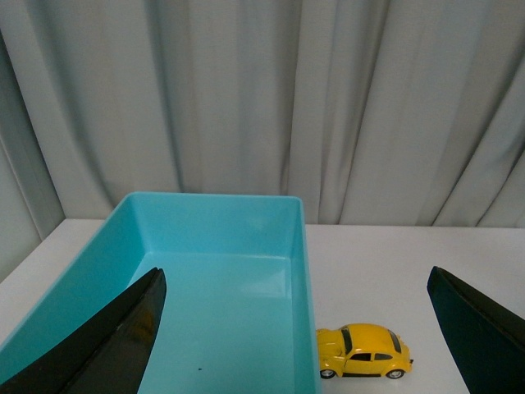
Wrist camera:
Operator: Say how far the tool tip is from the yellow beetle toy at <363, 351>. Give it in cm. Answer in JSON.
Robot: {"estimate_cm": 27.0}
